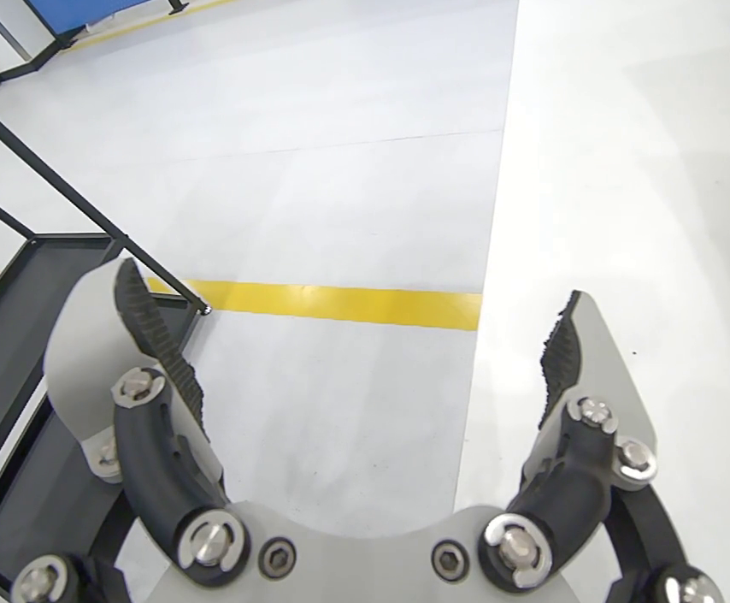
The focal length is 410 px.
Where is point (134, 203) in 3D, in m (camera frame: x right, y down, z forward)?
(-0.936, -0.397, 1.610)

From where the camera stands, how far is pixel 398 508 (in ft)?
2.657

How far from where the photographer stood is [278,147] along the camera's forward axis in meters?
1.512

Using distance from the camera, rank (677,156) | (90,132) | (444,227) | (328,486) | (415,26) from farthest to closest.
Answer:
(90,132)
(415,26)
(444,227)
(328,486)
(677,156)

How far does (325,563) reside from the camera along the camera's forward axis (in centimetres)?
6.4

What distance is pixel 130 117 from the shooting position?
6.755ft

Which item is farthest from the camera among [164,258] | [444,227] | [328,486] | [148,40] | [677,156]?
[148,40]

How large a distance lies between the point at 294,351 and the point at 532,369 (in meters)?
0.867

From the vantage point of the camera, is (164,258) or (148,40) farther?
(148,40)

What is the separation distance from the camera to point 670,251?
0.238 meters

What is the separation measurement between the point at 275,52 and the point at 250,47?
0.760 feet

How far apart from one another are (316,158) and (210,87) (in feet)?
3.269

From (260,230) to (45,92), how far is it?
2790mm

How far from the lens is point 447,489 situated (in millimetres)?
802

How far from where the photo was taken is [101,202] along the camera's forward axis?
66.80 inches

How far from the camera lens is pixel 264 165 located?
58.30 inches

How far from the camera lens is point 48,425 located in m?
1.048

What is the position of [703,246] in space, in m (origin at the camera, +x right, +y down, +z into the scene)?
(0.196, -0.031, 0.229)

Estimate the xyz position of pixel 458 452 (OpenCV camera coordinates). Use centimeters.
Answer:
(18.5, 29.8, 83.0)

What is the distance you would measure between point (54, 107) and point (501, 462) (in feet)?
11.266

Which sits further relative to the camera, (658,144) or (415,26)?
(415,26)

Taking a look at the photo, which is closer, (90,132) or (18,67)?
(90,132)

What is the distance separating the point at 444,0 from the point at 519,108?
1895 mm
